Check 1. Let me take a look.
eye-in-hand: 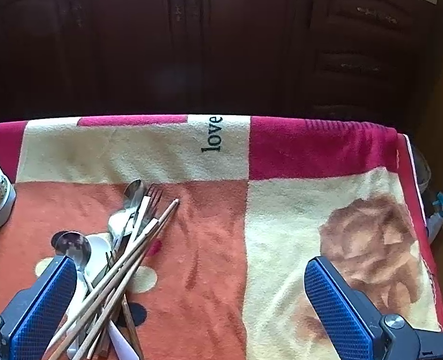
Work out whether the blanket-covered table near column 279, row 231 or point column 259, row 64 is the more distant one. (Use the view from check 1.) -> point column 259, row 64
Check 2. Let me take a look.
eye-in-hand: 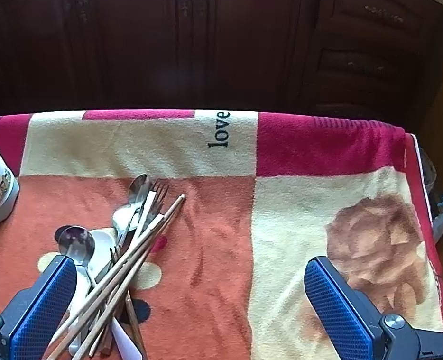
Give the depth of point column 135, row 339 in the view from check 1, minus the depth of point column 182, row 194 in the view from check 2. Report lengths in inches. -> -4.3 in
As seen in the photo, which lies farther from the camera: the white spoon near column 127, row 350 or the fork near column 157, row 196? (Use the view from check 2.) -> the fork
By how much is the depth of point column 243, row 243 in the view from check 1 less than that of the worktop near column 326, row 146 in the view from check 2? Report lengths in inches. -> 2.2 in
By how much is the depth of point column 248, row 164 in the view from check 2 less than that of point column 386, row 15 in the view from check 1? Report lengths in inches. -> 15.7 in
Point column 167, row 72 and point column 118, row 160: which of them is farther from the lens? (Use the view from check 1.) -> point column 167, row 72
